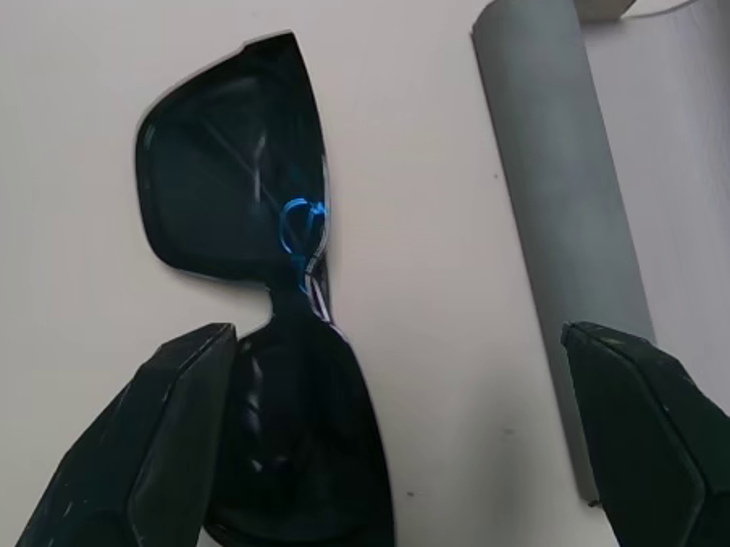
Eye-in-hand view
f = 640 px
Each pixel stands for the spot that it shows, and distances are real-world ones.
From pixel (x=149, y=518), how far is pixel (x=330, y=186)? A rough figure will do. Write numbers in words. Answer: One hundred twenty millimetres
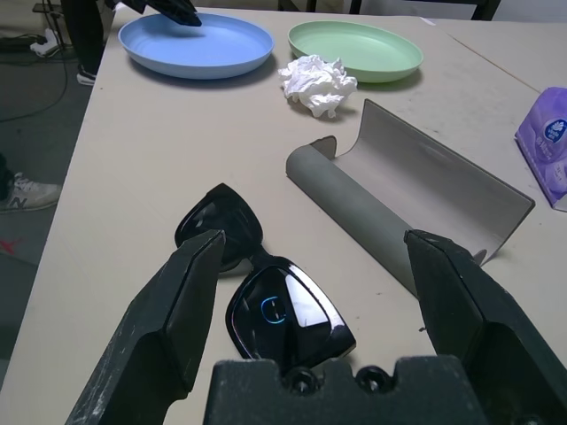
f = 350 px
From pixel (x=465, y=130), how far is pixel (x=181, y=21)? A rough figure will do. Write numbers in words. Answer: Three hundred eighty-nine millimetres
